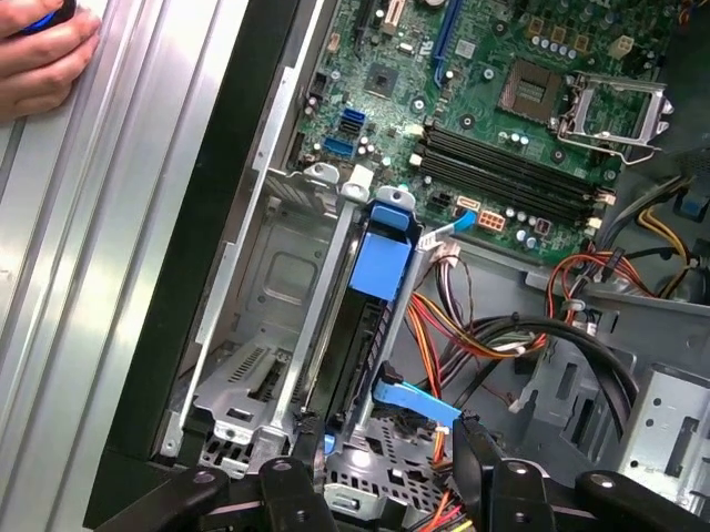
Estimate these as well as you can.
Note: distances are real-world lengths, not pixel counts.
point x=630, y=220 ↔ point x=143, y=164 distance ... 15.1 in
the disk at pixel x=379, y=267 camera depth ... 7.8 in
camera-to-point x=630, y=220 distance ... 13.1 in
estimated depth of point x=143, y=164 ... 13.7 in
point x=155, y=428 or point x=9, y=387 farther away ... Point x=9, y=387
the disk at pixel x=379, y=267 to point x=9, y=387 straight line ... 13.4 in
